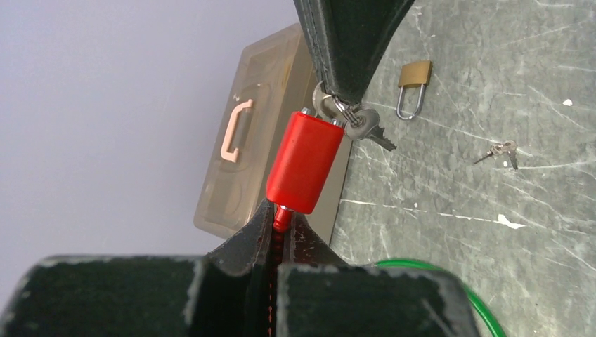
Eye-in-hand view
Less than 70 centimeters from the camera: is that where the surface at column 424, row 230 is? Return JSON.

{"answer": true}

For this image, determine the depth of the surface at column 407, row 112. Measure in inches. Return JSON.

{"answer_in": 22.5}

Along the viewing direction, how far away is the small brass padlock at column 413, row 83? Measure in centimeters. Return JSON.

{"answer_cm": 56.3}

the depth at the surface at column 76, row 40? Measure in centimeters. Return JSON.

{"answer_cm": 56.3}

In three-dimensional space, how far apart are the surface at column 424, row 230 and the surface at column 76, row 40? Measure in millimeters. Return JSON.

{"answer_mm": 712}

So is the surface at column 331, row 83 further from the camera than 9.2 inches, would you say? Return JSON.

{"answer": false}

